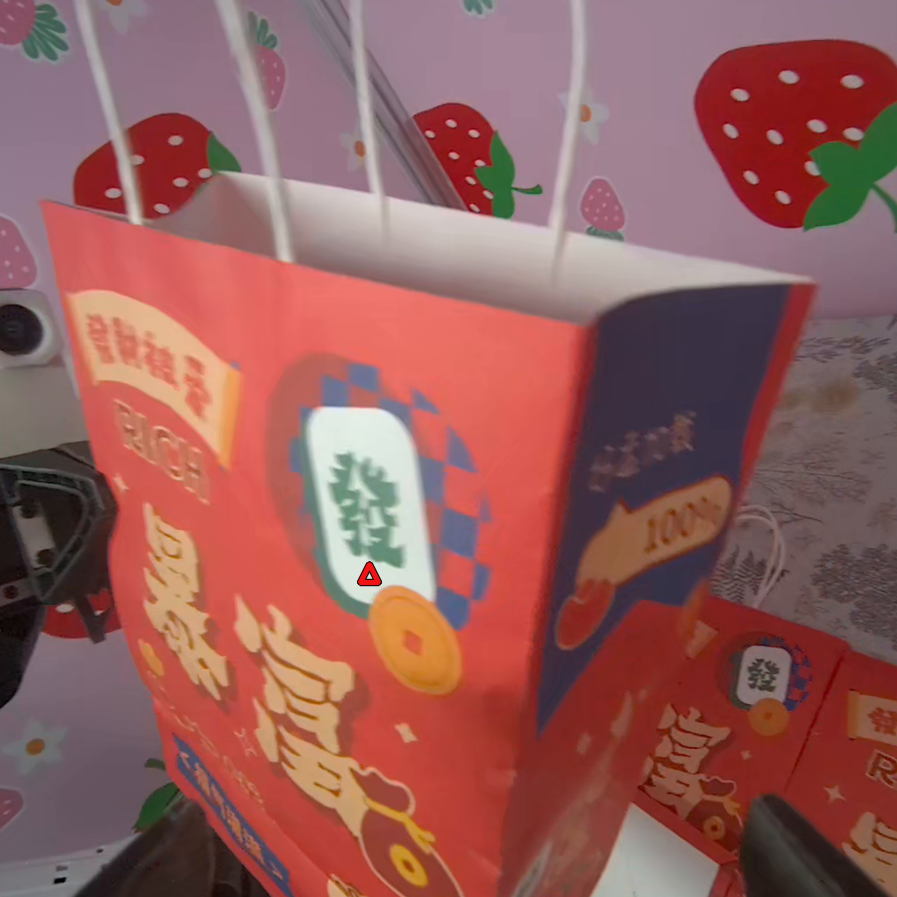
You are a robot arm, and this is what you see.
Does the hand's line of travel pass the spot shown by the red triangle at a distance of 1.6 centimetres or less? No.
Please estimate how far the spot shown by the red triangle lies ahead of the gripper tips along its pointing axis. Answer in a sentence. Looking down the gripper's axis, the fingertips are behind the spot shown by the red triangle by 4.9 centimetres.
